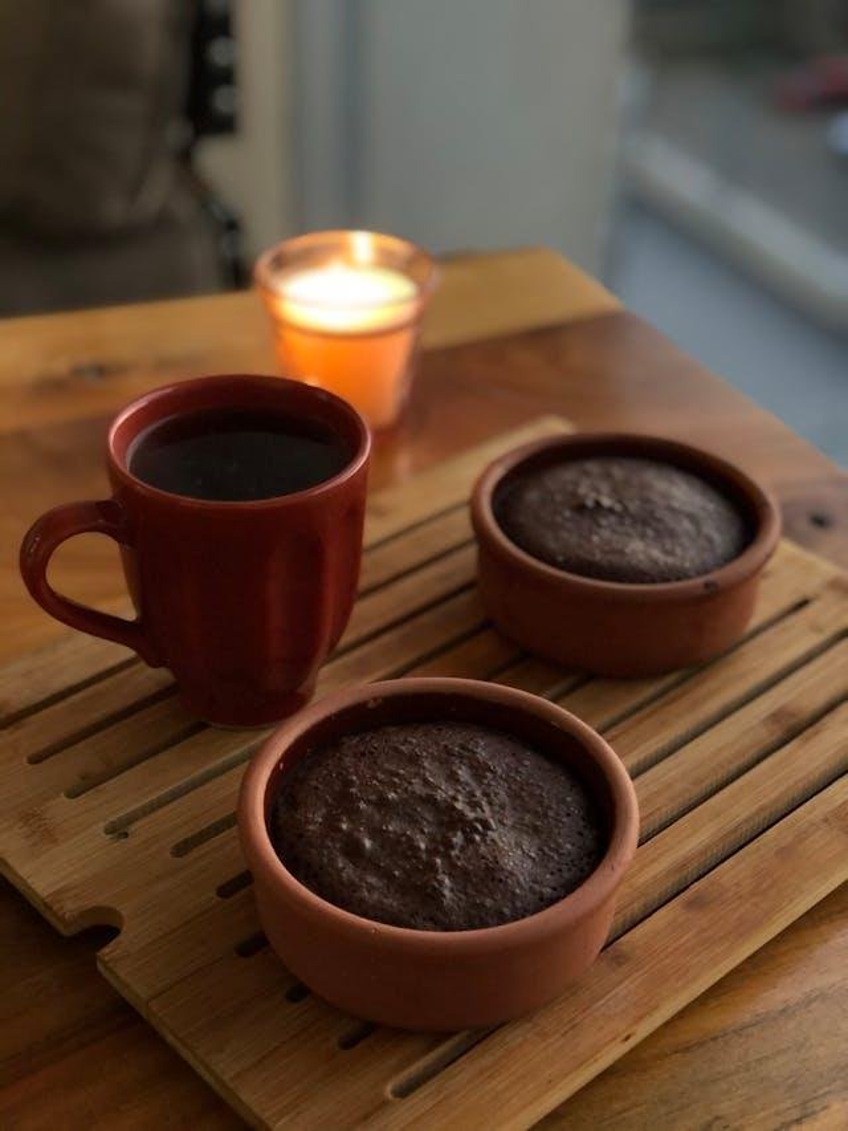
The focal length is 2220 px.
From the terracotta ramekin located at (437, 957) to the black coffee in mug located at (236, 454) it is 8.1 inches.
The nearer to the camera, of the terracotta ramekin located at (437, 957) and the point at (9, 446), is the terracotta ramekin located at (437, 957).
Along the camera's viewing axis, the glass candle holder is 38.5 inches out.
